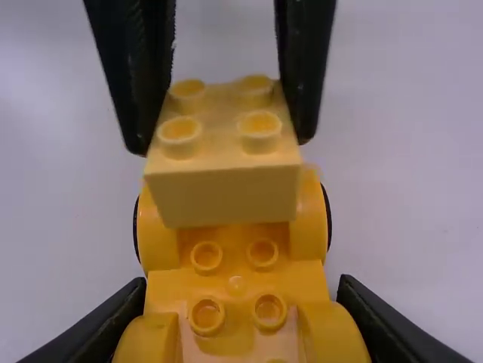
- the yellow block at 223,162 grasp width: 1.2 in
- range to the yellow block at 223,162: 2.4 in
